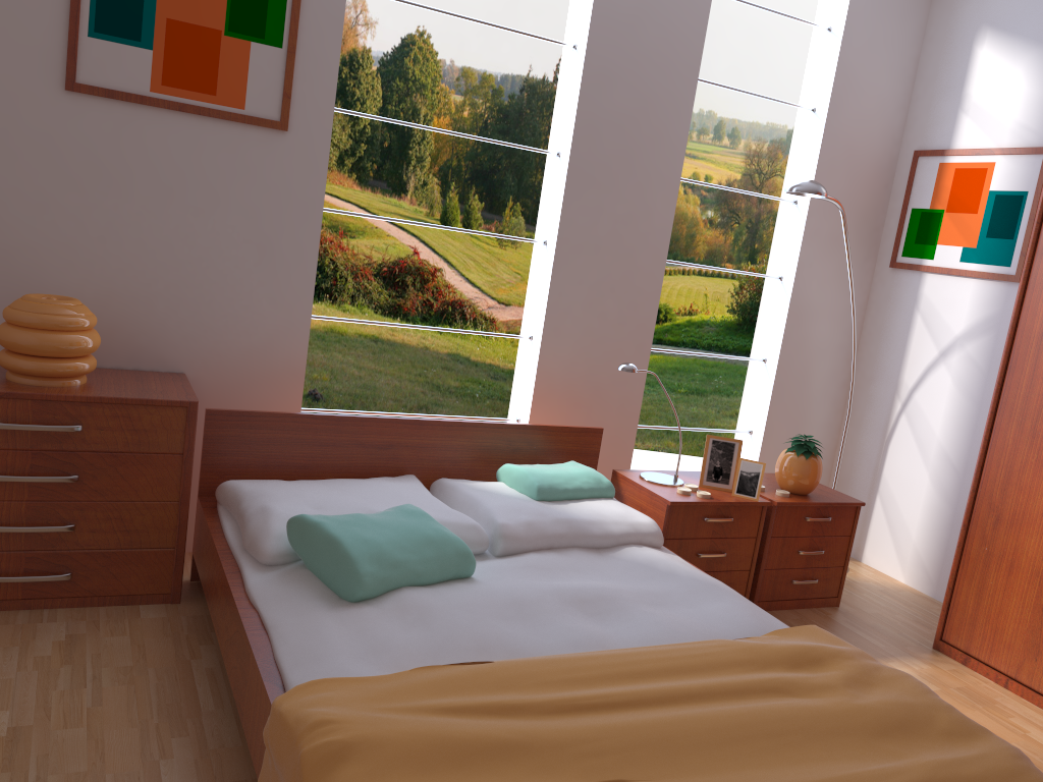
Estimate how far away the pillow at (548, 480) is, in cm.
308.0
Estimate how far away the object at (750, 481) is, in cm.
321.4
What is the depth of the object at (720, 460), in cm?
328.1
